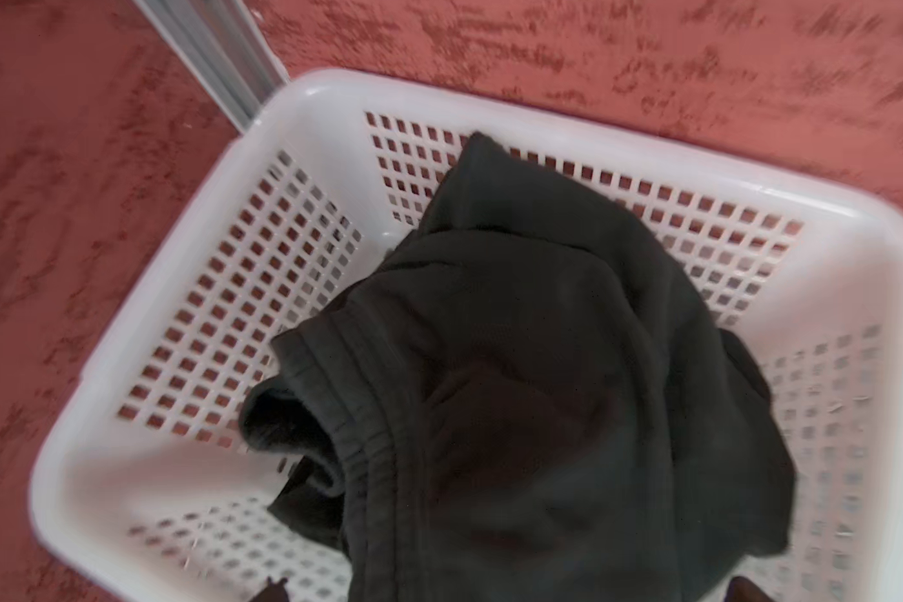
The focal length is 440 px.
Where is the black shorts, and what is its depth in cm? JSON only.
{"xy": [530, 409], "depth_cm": 19.3}
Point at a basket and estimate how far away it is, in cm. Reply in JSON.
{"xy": [898, 253], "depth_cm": 18.9}
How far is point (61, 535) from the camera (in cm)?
18.6
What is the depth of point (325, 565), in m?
0.225
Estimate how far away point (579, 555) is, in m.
0.169
